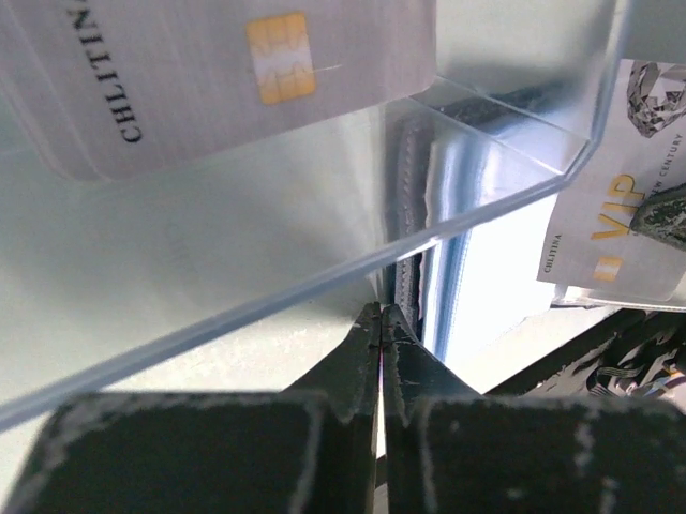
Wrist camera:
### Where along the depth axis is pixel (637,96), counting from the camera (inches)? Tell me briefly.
5 in, roughly.

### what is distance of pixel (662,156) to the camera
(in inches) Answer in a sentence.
Pixel (662,156) sits about 6 in away.

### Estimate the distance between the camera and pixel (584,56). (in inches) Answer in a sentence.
The camera is 5 in from pixel (584,56).

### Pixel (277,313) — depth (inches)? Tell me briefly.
Depth: 5 in.

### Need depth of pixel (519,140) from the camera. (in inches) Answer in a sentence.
The camera is 6 in from pixel (519,140).

